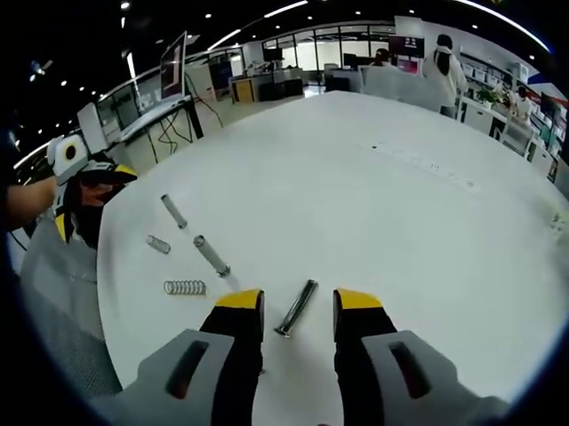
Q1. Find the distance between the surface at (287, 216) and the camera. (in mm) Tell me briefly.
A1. Measured from the camera, the surface at (287, 216) is 240 millimeters away.

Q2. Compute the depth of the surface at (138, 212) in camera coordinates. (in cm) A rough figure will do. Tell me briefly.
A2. The surface at (138, 212) has a depth from the camera of 30 centimeters.

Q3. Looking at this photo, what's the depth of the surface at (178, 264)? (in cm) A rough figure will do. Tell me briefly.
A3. The surface at (178, 264) lies at roughly 20 centimeters from the camera.

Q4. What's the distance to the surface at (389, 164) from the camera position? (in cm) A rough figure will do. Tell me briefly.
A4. The estimated depth of the surface at (389, 164) from the camera is 30 centimeters.

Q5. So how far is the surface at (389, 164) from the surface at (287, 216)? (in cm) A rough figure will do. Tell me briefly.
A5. The 3D distance between the surface at (389, 164) and the surface at (287, 216) comes to 21 centimeters.

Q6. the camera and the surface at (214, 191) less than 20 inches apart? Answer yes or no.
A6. yes

